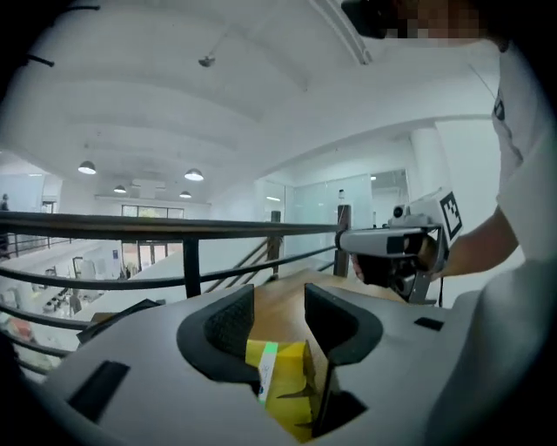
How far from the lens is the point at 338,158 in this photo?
3.986m

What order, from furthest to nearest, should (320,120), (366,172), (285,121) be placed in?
(366,172) → (285,121) → (320,120)

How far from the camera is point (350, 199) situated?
3.821 meters

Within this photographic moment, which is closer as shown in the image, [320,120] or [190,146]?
[320,120]

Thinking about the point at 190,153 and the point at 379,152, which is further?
the point at 190,153

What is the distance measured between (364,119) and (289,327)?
240.8 cm

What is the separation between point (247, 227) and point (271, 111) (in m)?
3.886

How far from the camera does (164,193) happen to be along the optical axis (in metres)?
6.048

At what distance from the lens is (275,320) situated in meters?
0.323

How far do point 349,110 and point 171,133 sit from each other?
4.949m

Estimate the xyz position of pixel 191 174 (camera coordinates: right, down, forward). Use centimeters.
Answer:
(-263.2, -145.7, 338.3)

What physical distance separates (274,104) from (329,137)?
7.019 feet

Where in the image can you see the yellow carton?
(300,388)

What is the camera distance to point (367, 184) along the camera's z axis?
11.200 feet

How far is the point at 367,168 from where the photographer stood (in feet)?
11.109

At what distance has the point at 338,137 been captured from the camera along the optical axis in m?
1.751

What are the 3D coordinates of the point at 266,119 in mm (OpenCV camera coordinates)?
(-341, -2850, 3071)

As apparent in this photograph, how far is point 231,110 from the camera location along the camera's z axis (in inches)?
110.13
